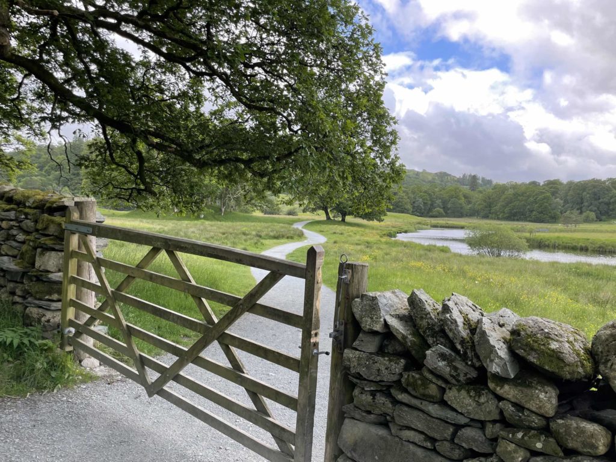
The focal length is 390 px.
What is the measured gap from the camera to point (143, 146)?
1219 cm

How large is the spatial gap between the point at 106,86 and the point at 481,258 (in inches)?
967

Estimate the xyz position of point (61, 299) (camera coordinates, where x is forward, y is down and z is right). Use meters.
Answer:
(5.30, 0.94, -3.35)

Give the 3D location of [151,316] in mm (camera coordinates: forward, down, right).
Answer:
(7355, 1618, -2946)

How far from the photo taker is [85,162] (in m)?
11.5

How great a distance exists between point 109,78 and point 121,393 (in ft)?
24.5

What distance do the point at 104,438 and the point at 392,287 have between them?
9.48 m

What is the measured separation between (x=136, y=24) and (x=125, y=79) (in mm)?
1463

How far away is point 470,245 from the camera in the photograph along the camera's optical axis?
35.8m

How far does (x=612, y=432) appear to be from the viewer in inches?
81.0

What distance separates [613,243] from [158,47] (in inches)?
2293

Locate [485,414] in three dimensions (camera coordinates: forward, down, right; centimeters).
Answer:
(235, 110, 107)

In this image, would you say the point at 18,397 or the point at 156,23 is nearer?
the point at 18,397

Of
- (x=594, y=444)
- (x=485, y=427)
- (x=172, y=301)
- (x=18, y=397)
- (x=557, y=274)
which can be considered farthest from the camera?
(x=557, y=274)

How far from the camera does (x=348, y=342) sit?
9.66 ft

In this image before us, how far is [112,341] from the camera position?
475cm

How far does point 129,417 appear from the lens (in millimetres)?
4176

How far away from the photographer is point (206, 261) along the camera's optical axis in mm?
15680

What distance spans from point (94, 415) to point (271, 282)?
275 centimetres

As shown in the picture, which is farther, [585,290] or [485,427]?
[585,290]

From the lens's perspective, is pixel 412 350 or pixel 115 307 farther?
pixel 115 307

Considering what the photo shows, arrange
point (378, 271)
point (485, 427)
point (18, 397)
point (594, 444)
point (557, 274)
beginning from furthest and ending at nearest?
point (557, 274)
point (378, 271)
point (18, 397)
point (485, 427)
point (594, 444)

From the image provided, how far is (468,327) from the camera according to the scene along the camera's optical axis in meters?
2.61
